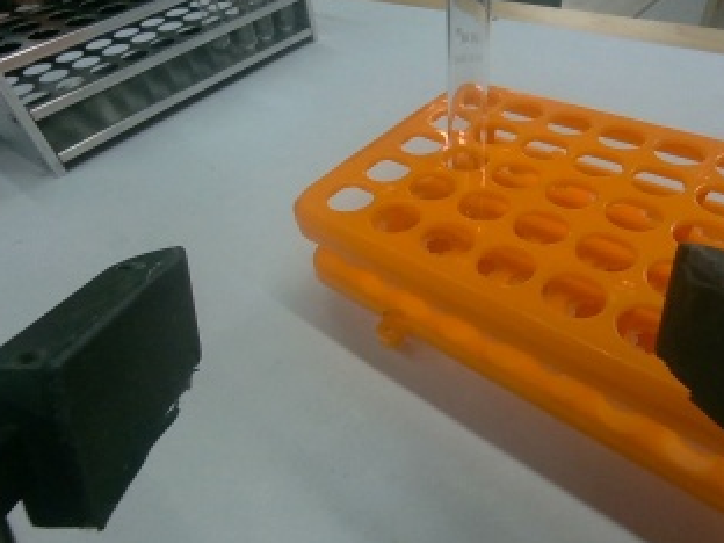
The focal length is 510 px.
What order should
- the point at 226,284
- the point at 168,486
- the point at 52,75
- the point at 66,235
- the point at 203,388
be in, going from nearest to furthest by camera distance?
the point at 168,486 → the point at 203,388 → the point at 226,284 → the point at 66,235 → the point at 52,75

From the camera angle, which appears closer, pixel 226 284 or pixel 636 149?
pixel 636 149

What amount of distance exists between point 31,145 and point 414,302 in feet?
0.92

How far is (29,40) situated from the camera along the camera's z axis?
307mm

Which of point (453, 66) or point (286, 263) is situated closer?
point (453, 66)

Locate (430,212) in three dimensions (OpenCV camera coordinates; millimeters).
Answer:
(25, -21, 179)

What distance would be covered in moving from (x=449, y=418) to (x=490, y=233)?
66mm

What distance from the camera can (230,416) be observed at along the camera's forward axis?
19.0 cm

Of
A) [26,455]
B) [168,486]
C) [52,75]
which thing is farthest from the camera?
[52,75]

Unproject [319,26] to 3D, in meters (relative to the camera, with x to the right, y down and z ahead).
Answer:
(-0.039, -0.228, 0.471)

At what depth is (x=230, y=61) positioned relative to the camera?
15.71 inches

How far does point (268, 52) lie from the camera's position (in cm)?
41.5

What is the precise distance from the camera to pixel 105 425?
68 millimetres

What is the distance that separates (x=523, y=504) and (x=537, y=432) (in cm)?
2.5

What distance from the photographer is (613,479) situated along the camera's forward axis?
0.15 metres

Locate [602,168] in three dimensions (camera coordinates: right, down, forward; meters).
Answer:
(0.100, -0.043, 0.203)

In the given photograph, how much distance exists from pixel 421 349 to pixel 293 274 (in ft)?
0.24

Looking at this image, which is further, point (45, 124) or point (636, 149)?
point (45, 124)

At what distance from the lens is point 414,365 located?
0.19 m

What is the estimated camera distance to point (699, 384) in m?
0.08

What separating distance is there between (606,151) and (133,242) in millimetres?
234

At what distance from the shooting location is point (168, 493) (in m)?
0.17
